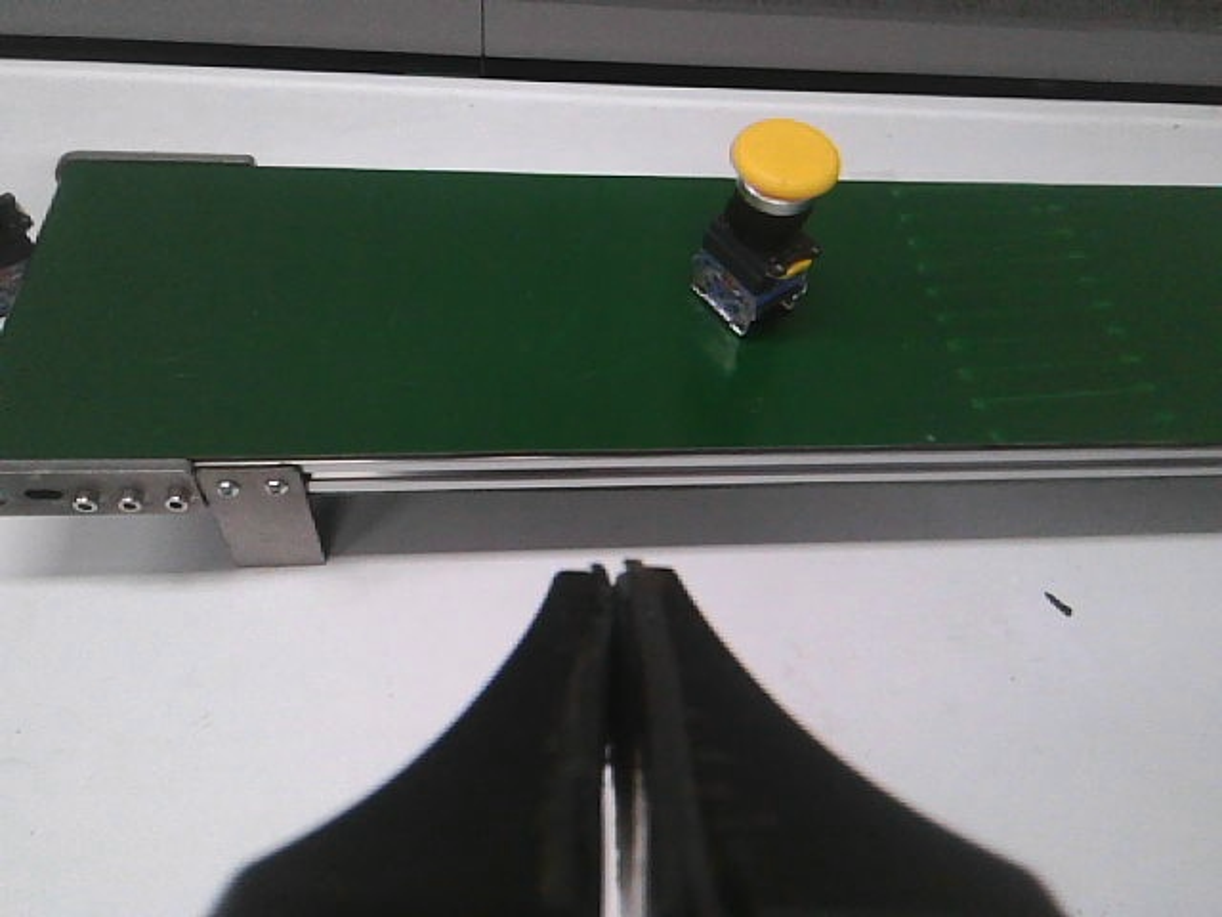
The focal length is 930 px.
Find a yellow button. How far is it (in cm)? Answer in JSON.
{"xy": [783, 157], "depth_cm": 31.4}
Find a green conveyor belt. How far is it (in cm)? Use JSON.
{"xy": [210, 310], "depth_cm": 34.9}
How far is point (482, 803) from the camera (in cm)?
6.6
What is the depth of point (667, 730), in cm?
7.7
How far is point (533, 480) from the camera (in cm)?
33.3
